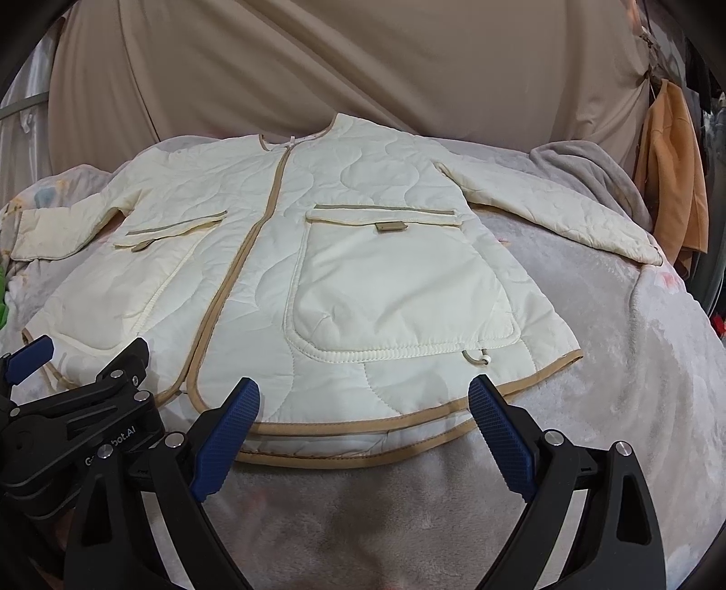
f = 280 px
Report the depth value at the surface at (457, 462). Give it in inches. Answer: 4.7 in
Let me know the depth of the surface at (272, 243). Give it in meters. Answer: 0.233 m
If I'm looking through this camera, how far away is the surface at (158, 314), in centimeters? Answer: 16.2 cm
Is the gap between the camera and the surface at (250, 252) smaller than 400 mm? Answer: Yes
